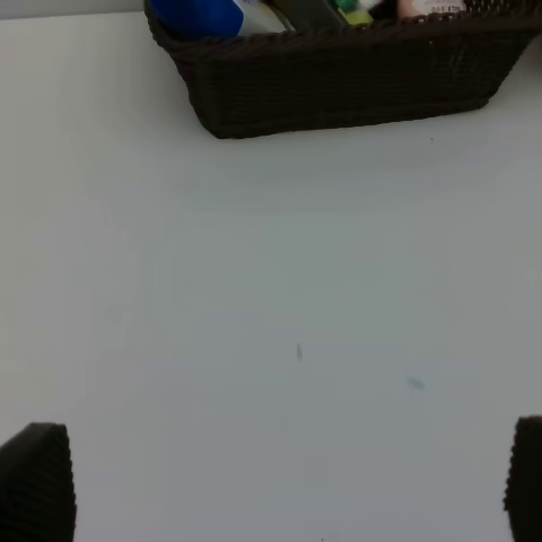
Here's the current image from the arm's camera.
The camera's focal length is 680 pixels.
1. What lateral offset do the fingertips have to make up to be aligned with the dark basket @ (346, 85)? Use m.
0.053 meters right
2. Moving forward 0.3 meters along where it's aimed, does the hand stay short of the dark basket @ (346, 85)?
Yep
